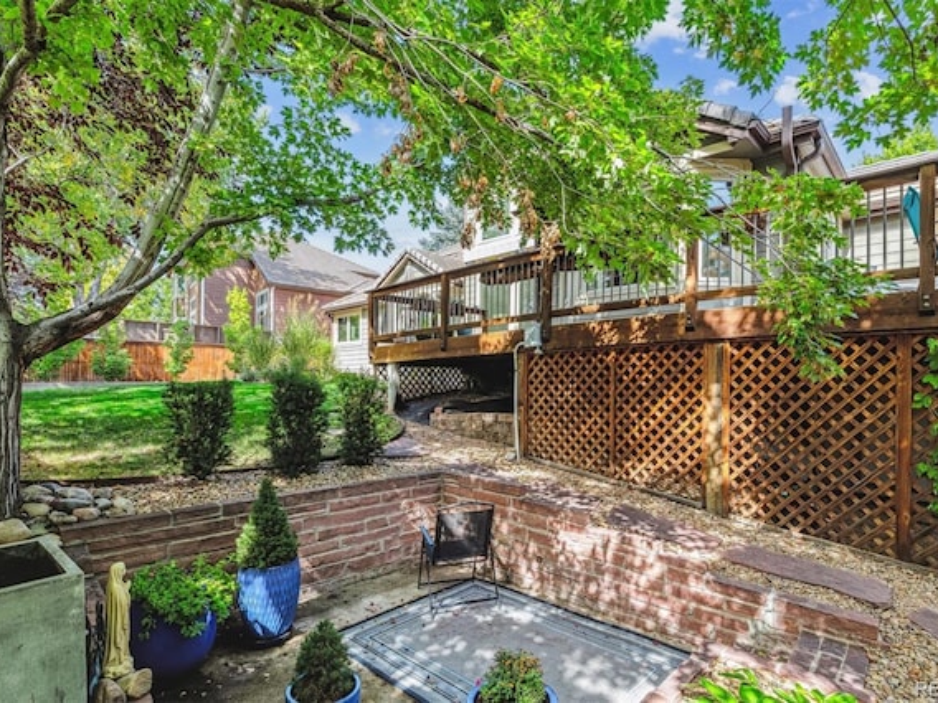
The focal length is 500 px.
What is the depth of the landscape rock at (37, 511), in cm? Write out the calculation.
Edge pixels: (21, 509), (51, 508)
True size ≈ 22.9 cm
Apparent size = √((51 - 21)² + (509 - 508)²) = 30 px
Depth = focal length × true size / apparent size = 500 × 22.9 / 30 = 381.7 cm
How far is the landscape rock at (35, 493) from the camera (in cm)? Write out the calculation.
Edge pixels: (21, 495), (53, 497)
True size ≈ 27.0 cm
Apparent size = √((53 - 21)² + (497 - 495)²) = 32 px
Depth = focal length × true size / apparent size = 500 × 27.0 / 32 = 421.9 cm
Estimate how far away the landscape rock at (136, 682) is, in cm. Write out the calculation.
Edge pixels: (120, 687), (151, 671)
True size ≈ 20.3 cm
Apparent size = √((151 - 120)² + (687 - 671)²) = 35 px
Depth = focal length × true size / apparent size = 500 × 20.3 / 35 = 290.0 cm
